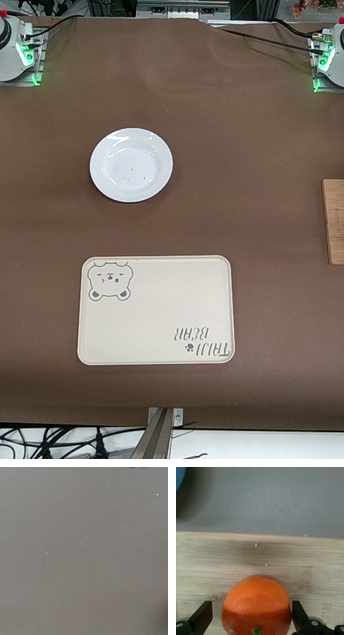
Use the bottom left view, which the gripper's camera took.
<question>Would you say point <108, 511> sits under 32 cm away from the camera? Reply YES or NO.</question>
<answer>NO.</answer>
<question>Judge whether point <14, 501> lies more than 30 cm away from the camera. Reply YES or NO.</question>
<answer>YES.</answer>
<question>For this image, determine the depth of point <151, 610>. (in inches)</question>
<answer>About 20.6 in.</answer>
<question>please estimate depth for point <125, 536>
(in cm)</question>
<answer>About 50.2 cm.</answer>
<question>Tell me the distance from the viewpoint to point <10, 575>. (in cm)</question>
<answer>About 52.1 cm.</answer>
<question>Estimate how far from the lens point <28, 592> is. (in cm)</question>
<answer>About 52.5 cm.</answer>
